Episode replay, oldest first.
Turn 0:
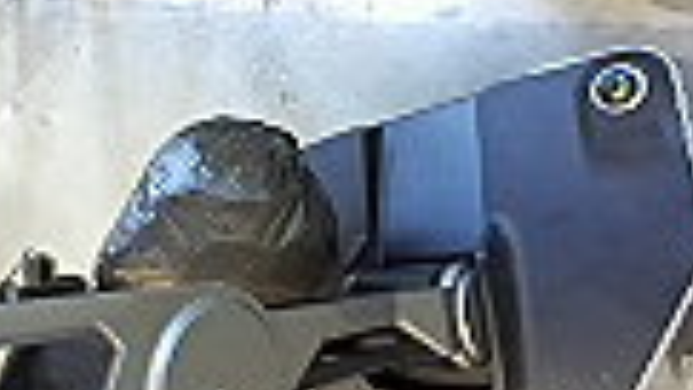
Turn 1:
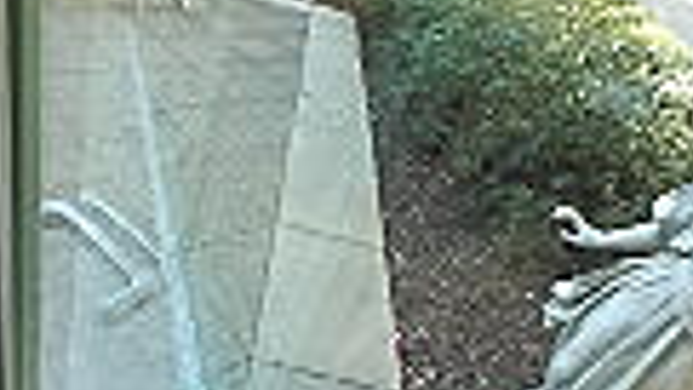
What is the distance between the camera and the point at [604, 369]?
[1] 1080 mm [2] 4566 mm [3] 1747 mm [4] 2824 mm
1
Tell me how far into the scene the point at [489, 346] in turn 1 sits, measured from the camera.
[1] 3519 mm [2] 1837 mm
2
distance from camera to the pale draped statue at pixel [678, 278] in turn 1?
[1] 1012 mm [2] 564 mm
1
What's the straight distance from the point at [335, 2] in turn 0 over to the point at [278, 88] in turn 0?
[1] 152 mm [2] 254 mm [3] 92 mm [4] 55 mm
2
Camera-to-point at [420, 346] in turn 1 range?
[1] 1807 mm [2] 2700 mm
1
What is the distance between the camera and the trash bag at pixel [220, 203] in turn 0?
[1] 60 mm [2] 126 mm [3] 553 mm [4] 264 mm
3
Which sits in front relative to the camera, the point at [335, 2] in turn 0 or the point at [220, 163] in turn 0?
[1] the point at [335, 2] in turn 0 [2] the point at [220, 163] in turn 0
2
